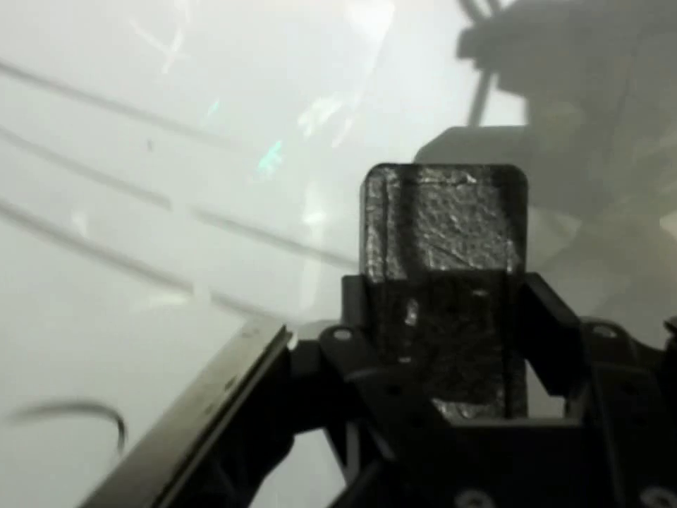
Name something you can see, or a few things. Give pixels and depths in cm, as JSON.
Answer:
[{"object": "eraser", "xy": [447, 279], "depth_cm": 16.0}]

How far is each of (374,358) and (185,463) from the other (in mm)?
43

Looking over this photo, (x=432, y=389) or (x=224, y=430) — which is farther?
(x=432, y=389)

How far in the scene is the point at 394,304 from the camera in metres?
0.158

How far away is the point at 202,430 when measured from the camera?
0.090 meters

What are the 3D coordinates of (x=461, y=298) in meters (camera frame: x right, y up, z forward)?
(0.038, -0.014, 0.160)

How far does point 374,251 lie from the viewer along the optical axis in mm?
160

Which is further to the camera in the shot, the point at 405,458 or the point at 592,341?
the point at 592,341

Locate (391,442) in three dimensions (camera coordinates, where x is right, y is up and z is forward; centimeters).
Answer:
(0.9, -3.0, 8.3)

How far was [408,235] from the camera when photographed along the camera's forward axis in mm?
162

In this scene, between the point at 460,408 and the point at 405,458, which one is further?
the point at 460,408

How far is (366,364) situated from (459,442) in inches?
1.19

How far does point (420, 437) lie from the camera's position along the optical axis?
0.271ft

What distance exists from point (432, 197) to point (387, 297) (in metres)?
0.036

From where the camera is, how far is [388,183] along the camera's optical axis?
0.537ft

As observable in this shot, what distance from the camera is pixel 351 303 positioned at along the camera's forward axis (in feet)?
0.463

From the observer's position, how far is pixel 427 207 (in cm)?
16.4

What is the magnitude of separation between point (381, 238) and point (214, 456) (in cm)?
9.0
